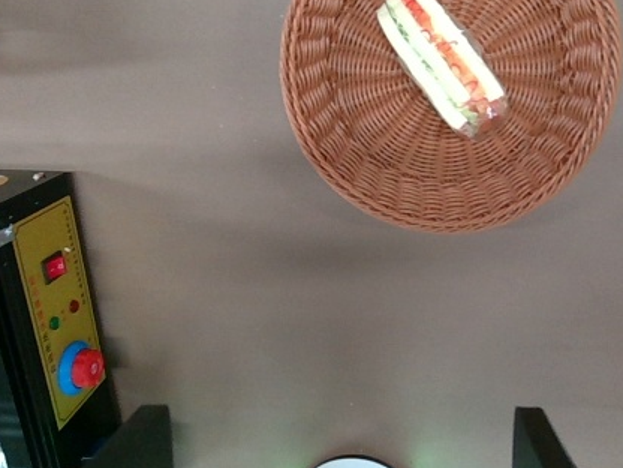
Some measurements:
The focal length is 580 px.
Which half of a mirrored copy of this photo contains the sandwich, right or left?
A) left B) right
A
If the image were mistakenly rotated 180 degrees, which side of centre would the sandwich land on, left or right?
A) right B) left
B
